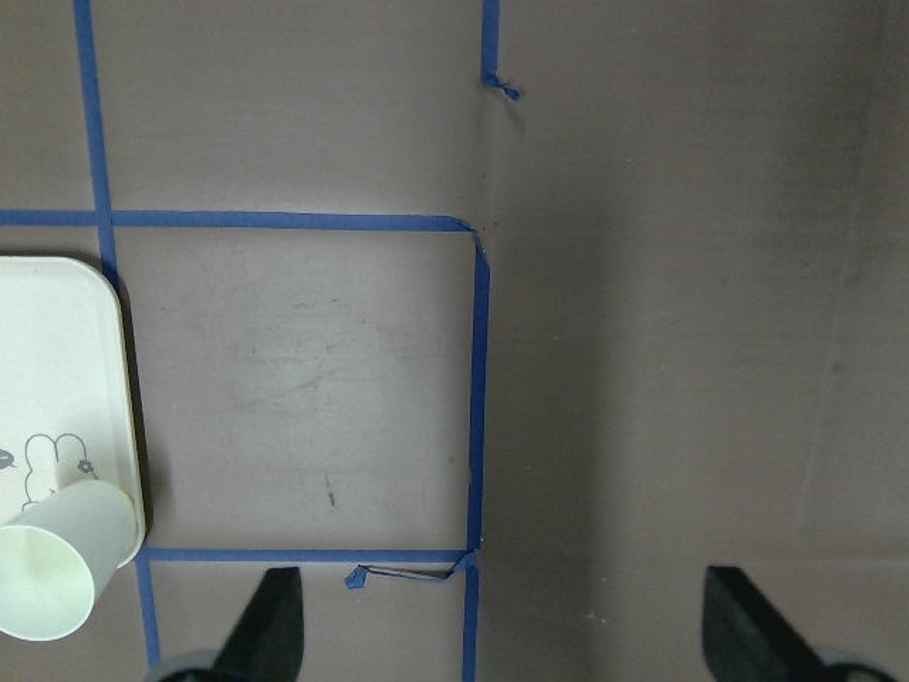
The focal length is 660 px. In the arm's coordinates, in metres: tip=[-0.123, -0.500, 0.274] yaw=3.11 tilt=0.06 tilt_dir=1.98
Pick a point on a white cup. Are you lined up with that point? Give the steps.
White cup: pixel (58, 574)
Going straight down, the gripper lands at: (469, 360)
Error right in the image ≈ -0.279 m
Error up in the image ≈ -0.134 m
Image right, in the arm's axes = (cos(yaw), sin(yaw)) = (cos(3.11), sin(3.11)) = (-1.000, 0.032)
Image up, in the arm's axes = (-sin(yaw), cos(yaw)) = (-0.032, -1.000)
Move = error right × image right + error up × image up = -0.279 × (-1.000, 0.032) + (-0.134) × (-0.032, -1.000) = (0.283, 0.125) m
Goal = tip + move = (-0.123, -0.500) + (0.283, 0.125) = (0.160, -0.375) m
Distance to move = √(0.283² + 0.125²) = 0.309 m
Lined up (within 0.02 m)? 0.309 ≥ 0.02, so no
